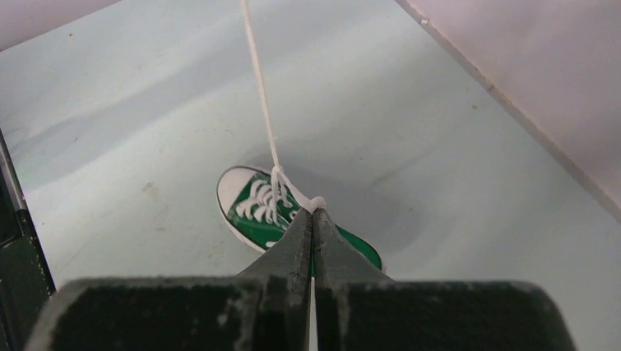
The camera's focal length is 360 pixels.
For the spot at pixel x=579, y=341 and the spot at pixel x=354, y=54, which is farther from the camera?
spot at pixel x=354, y=54
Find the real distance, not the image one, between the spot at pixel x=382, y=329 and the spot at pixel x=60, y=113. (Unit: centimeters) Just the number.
69.9
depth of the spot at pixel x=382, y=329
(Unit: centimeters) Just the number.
3.2
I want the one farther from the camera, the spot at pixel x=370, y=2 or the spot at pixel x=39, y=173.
spot at pixel x=370, y=2
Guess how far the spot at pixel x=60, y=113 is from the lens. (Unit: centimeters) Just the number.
57.9
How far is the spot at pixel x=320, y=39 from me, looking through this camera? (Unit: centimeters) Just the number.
63.3
